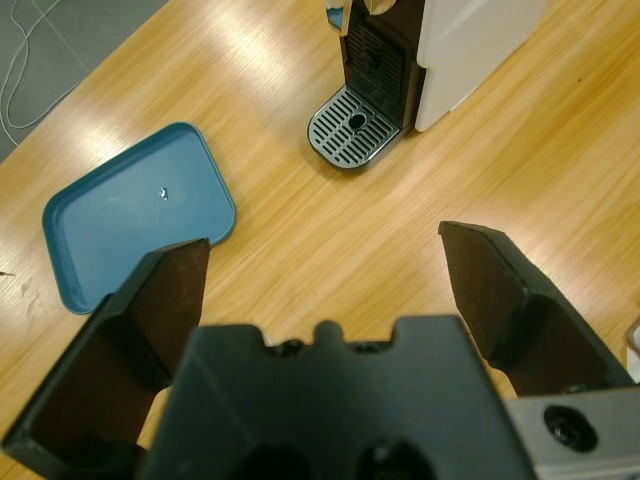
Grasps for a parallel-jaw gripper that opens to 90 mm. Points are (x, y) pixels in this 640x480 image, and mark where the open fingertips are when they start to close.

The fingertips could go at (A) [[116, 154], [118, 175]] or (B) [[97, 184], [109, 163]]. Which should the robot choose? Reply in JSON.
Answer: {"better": "A", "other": "slips"}

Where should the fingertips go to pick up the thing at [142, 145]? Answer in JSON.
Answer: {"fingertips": [[105, 158], [117, 179]]}

